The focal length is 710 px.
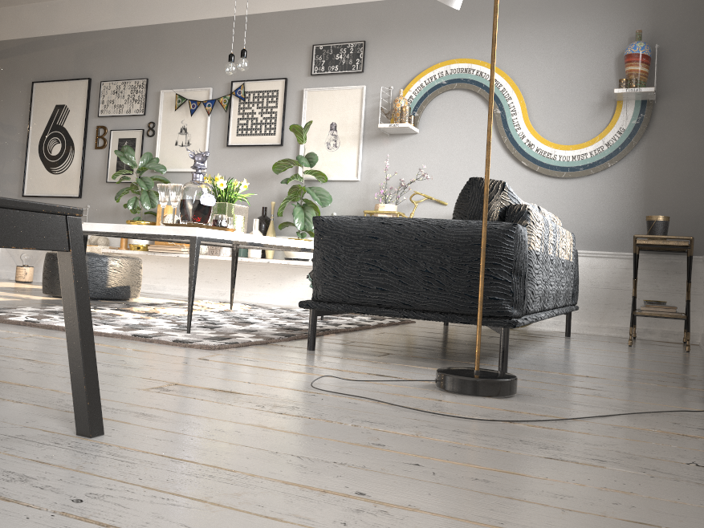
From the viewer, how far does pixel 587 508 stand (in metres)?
1.21

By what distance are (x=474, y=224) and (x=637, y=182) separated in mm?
2761

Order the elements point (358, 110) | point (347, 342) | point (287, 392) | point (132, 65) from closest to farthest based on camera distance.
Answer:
point (287, 392)
point (347, 342)
point (358, 110)
point (132, 65)

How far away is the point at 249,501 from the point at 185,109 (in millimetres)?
5972

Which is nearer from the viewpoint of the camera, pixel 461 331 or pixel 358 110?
pixel 461 331

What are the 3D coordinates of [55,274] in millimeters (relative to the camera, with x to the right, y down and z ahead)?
(-2174, 73, 5174)

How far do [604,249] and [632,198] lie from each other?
0.40 meters

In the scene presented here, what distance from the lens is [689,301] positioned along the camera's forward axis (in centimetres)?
447

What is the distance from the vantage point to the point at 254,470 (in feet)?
4.19

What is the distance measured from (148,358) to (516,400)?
4.21 feet

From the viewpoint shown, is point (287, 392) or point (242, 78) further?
point (242, 78)

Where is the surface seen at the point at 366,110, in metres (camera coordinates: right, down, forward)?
(0.12, -1.29, 5.91)

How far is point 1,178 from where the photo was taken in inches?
299

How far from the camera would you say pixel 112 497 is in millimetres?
1086

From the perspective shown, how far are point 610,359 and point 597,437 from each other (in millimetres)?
1952

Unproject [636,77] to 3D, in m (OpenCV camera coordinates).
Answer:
(1.98, -1.30, 4.92)

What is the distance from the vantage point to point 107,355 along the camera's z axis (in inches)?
101

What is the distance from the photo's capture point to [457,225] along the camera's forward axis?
111 inches

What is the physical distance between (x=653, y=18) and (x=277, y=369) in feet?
13.5

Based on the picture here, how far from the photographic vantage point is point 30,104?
7.42 m

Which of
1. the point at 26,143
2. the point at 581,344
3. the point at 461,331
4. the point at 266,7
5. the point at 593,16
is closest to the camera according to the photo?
the point at 581,344

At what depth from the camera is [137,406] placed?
1732mm

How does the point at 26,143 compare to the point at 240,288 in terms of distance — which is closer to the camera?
the point at 240,288
